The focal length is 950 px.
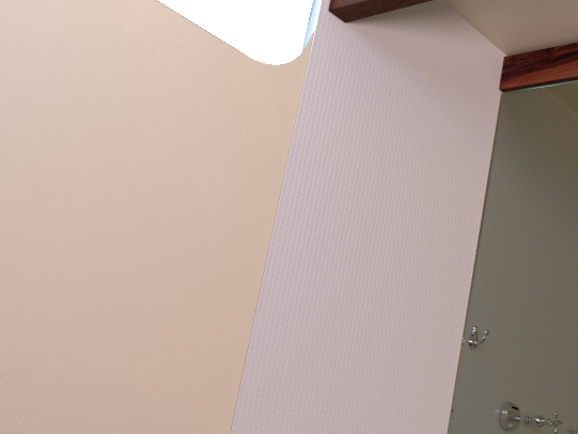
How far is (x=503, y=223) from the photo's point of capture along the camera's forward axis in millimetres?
3489

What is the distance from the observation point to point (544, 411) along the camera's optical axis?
313 centimetres

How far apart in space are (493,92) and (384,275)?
3.27 ft

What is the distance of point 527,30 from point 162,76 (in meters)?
1.67

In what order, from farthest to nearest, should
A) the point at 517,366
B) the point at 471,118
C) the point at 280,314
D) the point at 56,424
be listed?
the point at 471,118
the point at 517,366
the point at 280,314
the point at 56,424

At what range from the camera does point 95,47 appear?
2291 mm

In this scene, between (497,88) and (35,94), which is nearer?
(35,94)

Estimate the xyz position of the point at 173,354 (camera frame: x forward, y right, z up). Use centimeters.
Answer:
(240, -30, -35)

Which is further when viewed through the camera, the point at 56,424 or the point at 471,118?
the point at 471,118

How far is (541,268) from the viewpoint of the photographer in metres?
3.32

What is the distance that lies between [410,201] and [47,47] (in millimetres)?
1459

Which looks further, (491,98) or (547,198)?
(491,98)

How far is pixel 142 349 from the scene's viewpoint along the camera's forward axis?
7.62 ft

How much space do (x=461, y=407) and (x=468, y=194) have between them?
0.77 m

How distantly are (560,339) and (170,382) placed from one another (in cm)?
144

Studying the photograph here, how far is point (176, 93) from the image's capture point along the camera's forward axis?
8.12 ft

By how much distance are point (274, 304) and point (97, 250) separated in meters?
0.63

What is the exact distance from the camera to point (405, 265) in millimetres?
3181

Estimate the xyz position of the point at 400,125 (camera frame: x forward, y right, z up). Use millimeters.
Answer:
(3209, 367, 301)

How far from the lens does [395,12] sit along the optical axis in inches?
128

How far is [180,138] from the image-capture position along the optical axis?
2.47m

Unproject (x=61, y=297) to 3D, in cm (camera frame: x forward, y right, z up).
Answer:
(215, -53, -19)

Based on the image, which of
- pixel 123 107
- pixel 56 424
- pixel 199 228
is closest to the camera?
pixel 56 424
